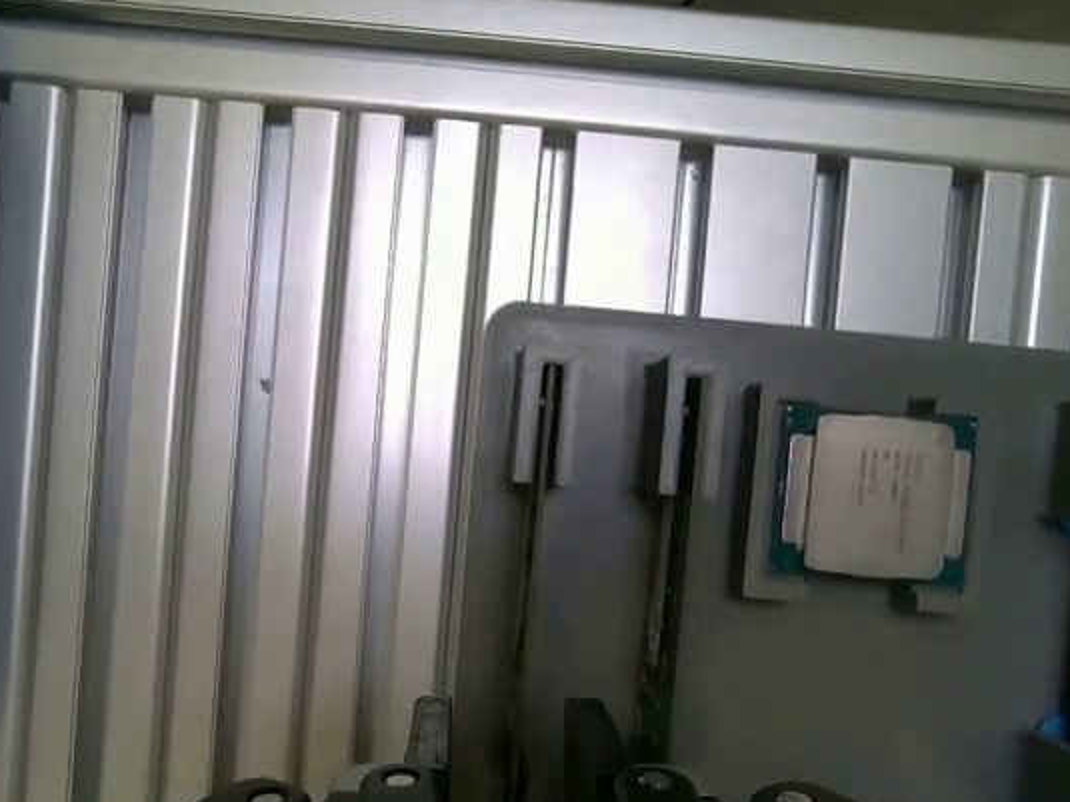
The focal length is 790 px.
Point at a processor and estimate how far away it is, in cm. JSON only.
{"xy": [873, 493], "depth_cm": 20.6}
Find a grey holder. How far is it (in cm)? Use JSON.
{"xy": [853, 765], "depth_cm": 22.0}
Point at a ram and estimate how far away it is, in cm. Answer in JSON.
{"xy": [525, 595], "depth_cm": 21.7}
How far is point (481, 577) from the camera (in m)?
0.220
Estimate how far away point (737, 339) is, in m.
0.219
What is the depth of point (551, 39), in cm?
22.1
